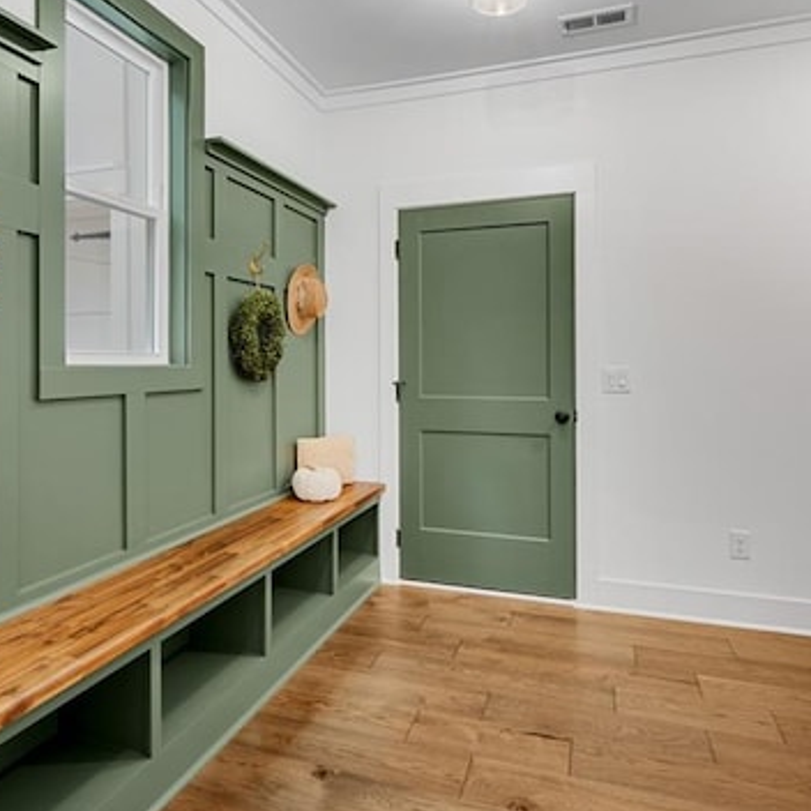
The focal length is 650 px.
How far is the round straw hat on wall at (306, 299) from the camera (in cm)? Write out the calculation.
Edge pixels: (305, 263), (305, 335)
Physical span ≈ 35.9 cm
Span in the image = 335 - 263 = 72 px
Depth = focal length * physical span / span in the image = 650 * 35.9 / 72 = 324.1 cm
